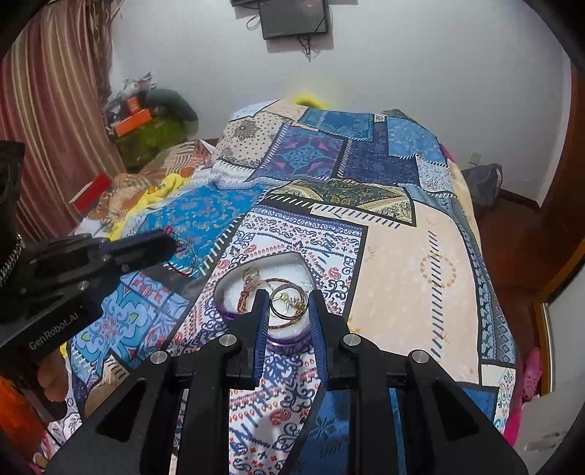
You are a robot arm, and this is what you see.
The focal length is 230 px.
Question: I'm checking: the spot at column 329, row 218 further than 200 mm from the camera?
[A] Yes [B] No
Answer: A

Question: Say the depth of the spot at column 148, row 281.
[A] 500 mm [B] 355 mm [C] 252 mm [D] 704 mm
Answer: C

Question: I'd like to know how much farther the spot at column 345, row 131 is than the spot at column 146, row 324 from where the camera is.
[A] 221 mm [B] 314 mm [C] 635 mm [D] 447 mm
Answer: D

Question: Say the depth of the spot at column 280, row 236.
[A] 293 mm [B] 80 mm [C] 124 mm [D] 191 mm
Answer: A

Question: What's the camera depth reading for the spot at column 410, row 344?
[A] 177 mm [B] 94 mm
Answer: A

